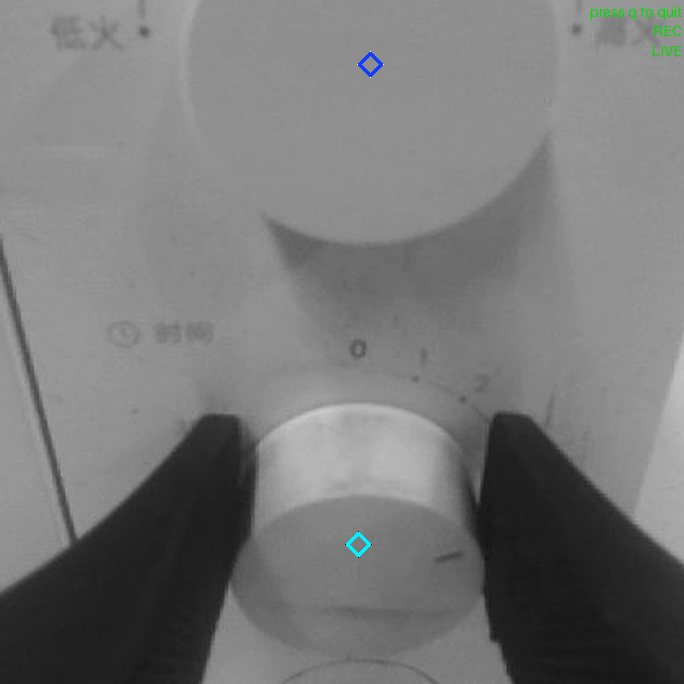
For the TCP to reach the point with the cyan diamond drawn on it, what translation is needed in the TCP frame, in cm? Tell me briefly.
Looks like 0.1 cm to the left, 0.3 cm down and 1.2 cm back.
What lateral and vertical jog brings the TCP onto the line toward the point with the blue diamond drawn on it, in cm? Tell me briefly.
Approximately 0.0 cm to the right and 6.2 cm up.
